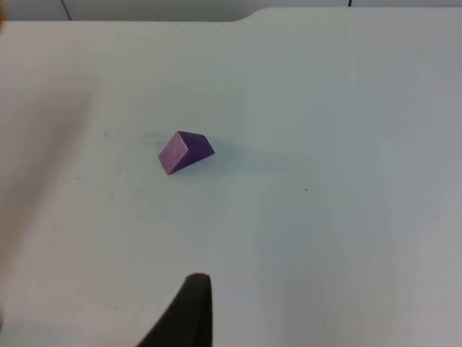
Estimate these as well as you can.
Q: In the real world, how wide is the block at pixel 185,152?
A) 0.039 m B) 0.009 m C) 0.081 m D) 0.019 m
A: A) 0.039 m
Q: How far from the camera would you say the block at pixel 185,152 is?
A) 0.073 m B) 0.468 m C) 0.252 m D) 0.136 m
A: B) 0.468 m
